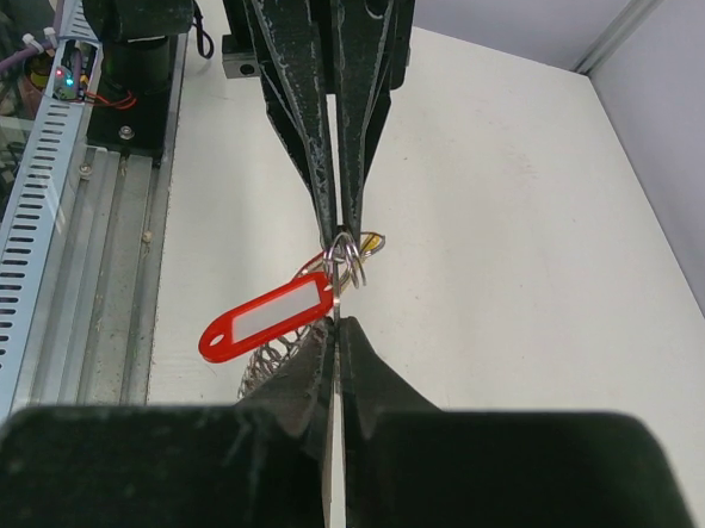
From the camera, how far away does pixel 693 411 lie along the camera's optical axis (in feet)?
1.791

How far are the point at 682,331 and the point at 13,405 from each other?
28.85 inches

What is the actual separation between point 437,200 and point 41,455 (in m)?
0.561

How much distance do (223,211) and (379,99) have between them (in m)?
0.303

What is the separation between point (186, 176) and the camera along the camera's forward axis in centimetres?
46.4

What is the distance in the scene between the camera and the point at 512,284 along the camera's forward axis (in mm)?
545

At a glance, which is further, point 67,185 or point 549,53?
point 549,53

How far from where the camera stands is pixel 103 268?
39.4cm

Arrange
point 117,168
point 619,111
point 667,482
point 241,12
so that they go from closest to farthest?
point 667,482 < point 241,12 < point 117,168 < point 619,111

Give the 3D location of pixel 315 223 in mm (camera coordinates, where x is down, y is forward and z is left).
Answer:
(-43, 491, 39)

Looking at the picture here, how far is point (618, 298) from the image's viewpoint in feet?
1.961

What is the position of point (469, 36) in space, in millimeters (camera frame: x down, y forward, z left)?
(-409, 840, -210)

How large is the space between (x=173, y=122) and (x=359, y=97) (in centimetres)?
41.0

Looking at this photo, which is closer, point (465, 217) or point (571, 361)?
point (571, 361)

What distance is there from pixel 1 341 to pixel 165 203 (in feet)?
0.584

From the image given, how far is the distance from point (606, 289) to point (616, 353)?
0.296 feet

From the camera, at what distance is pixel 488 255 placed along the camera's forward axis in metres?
0.555

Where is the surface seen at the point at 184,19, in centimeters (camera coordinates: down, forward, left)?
(-22.2, 41.8, 15.3)

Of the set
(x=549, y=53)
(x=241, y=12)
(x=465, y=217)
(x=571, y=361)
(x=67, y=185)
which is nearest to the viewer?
(x=241, y=12)

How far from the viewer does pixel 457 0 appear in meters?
0.780

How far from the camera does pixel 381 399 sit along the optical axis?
0.082 meters

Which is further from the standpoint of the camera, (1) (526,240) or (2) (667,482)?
(1) (526,240)

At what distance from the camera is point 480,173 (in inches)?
24.61
